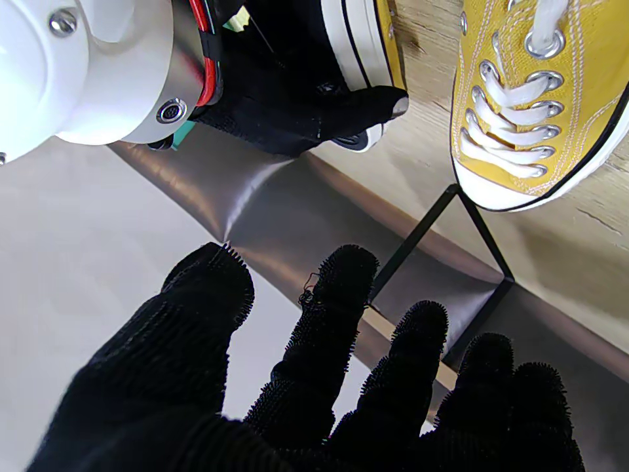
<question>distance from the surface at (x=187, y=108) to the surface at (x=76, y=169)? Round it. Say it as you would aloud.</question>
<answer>seventy-one centimetres</answer>
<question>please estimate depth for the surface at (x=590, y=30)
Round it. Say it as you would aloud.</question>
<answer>ten centimetres</answer>
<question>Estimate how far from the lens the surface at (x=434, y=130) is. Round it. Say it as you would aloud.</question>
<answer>thirty centimetres</answer>
